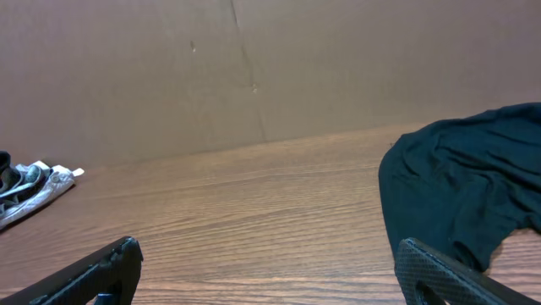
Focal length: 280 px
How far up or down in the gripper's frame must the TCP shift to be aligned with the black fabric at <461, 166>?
down: 116 mm
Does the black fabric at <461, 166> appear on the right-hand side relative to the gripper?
yes
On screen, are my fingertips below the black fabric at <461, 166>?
yes
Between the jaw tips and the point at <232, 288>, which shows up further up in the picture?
the jaw tips
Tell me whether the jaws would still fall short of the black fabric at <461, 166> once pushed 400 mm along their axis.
no
